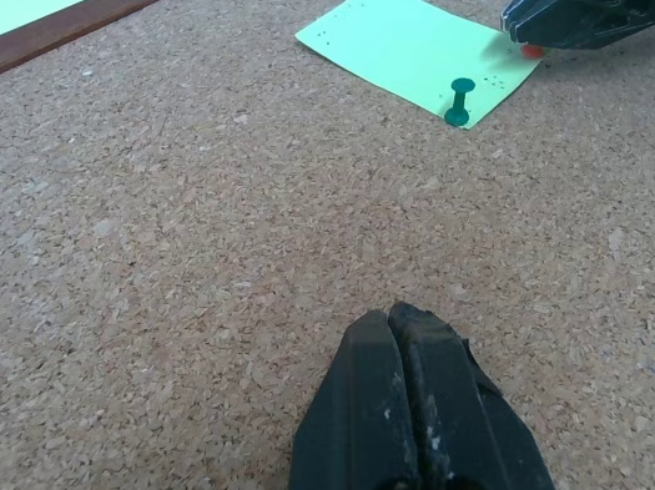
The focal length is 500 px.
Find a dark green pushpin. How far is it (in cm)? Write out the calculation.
Location: (456, 115)
Opposite edges: (455, 125), (464, 78)
Size in pixels = √((464 − 455)² + (125 − 78)²) = 48 px
Real size ≈ 1.5 cm
Depth = focal length × real size / size in pixels = 500 × 1.5 / 48 = 15.6 cm
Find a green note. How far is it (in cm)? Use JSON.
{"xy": [386, 36], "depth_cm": 18.1}
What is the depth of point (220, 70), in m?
0.165
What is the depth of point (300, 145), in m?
0.143
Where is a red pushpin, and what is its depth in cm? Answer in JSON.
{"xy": [533, 52], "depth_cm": 18.0}
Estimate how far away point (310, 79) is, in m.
0.164
